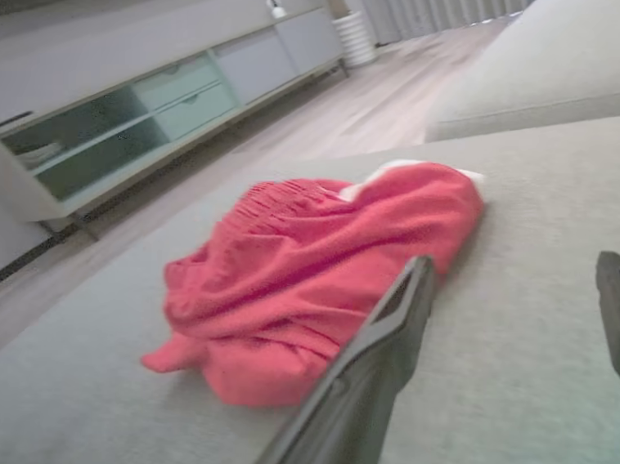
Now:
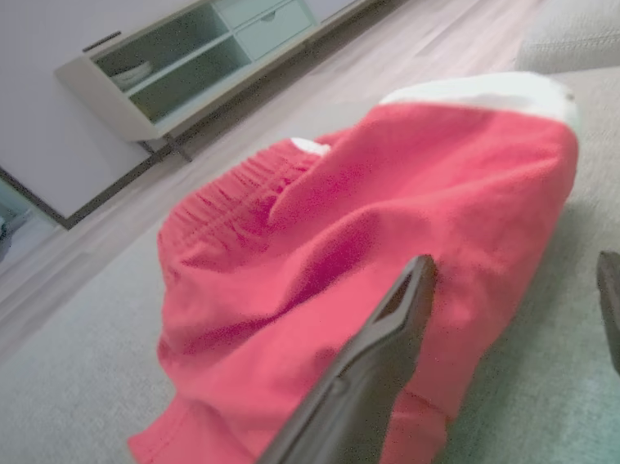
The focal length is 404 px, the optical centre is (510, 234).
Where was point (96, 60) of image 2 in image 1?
[2, 138]
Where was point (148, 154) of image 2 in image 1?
[48, 235]
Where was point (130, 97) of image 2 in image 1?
[36, 176]
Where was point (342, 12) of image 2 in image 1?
[267, 96]
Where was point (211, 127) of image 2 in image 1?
[121, 206]
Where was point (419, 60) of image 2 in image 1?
[344, 138]
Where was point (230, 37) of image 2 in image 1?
[149, 117]
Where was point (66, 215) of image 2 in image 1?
out of view
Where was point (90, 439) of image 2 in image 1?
[79, 397]
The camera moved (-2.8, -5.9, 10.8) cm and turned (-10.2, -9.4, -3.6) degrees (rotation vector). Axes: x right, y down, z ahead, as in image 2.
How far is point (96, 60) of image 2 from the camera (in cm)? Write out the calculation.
Same point in image 1: (2, 138)
Lens distortion: too large to triangulate
Estimated depth ≈ 142.6 cm
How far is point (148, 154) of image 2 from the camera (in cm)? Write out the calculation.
Same point in image 1: (48, 235)
Lens distortion: too large to triangulate
Estimated depth ≈ 182.4 cm
